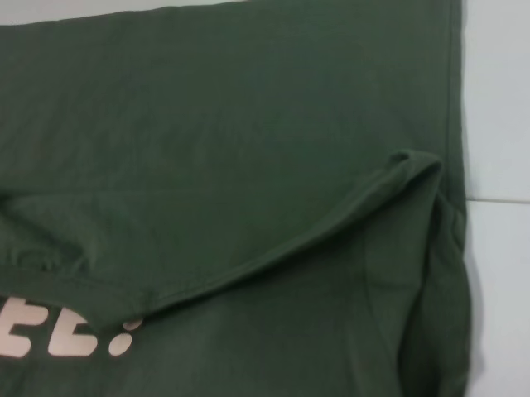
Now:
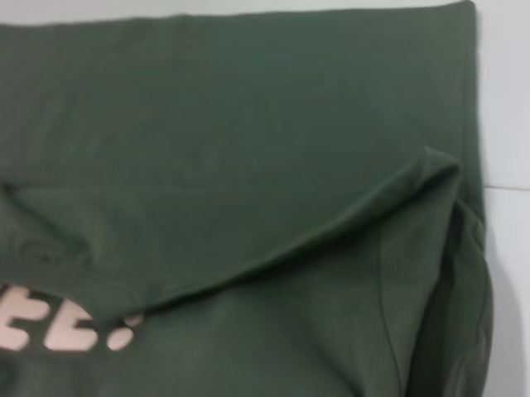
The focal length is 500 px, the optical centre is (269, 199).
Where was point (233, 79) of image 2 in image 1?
[224, 80]
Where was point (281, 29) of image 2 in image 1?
[272, 20]
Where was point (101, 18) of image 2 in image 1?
[86, 13]
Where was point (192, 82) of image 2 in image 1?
[182, 84]
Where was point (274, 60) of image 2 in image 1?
[266, 57]
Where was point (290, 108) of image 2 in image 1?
[283, 111]
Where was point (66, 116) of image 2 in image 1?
[55, 125]
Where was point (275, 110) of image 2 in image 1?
[268, 114]
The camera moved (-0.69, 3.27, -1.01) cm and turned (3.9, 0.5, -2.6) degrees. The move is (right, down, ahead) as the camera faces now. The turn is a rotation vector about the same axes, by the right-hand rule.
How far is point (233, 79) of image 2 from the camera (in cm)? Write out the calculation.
In image 1: (224, 80)
Lens distortion: small
Without the rotation = (224, 80) rotated by (-3.9, -0.5, 2.6) degrees = (225, 113)
Shift in y = 113 - 79 = 34 px
Pixels from centre = 113 - 199 = -86 px
Depth = (focal length * move down - pixels from centre * move ahead) / shift = (500 * 3.27 - (-86) * (-1.01)) / 34 = (1635 - 86.86) / 34 = 1548.14 / 34 = 45.5 cm
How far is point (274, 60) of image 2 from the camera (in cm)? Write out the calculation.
In image 1: (266, 57)
Lens distortion: small
Without the rotation = (266, 57) rotated by (-3.9, -0.5, 2.6) degrees = (267, 93)
Shift in y = 93 - 60 = 33 px
Pixels from centre = 93 - 199 = -106 px
Depth = (focal length * move down - pixels from centre * move ahead) / shift = (500 * 3.27 - (-106) * (-1.01)) / 33 = (1635 - 107.06) / 33 = 1527.94 / 33 = 46.3 cm
